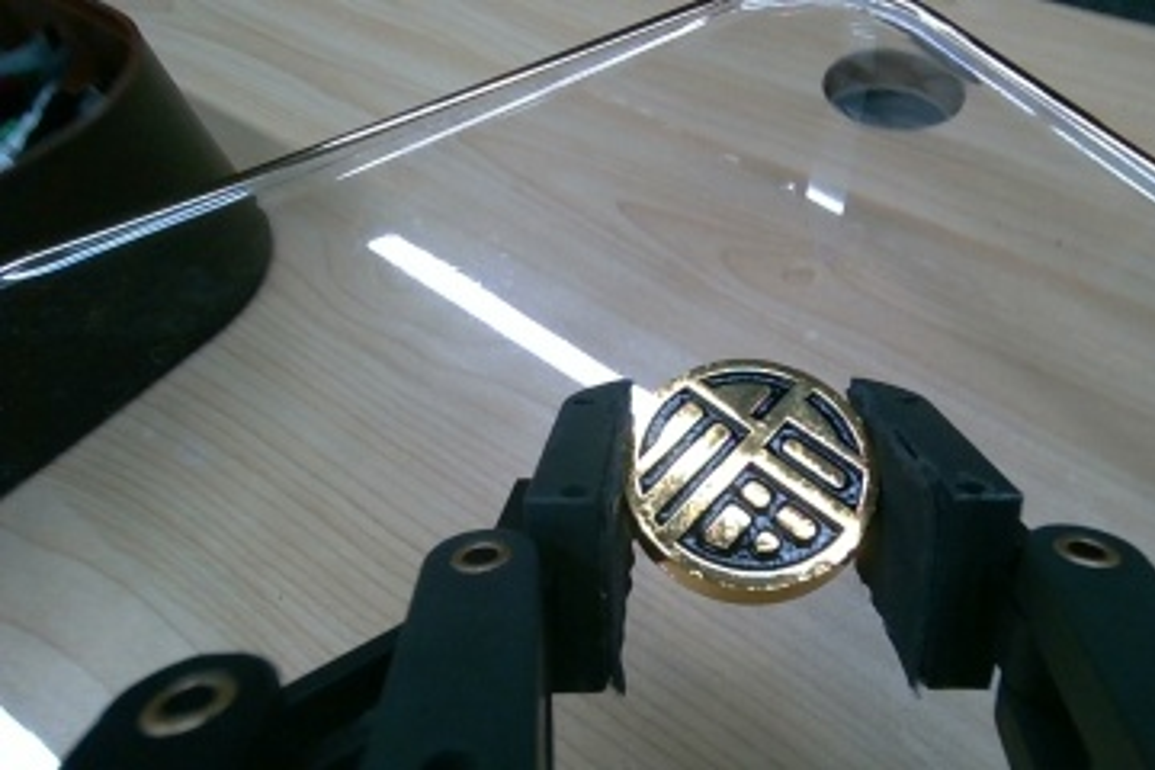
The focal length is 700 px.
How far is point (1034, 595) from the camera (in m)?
0.07
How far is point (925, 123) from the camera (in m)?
0.24
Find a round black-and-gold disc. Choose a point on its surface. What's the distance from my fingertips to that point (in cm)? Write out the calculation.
Where the fingertips would meet: pixel (734, 425), depth ≈ 11.2 cm
Round black-and-gold disc: pixel (749, 476), depth ≈ 8.7 cm
Ahead = object depth − fingertip depth = 8.7 − 11.2 = -2.5 cm
Right of the fingertips ≈ 0.0 cm
Down from the fingertips ≈ 0.5 cm
Total distance = √(ahead² + right² + down²) = √((-2.5)² + 0.0² + 0.5²) = 2.5 cm
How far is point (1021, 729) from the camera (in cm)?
6.5
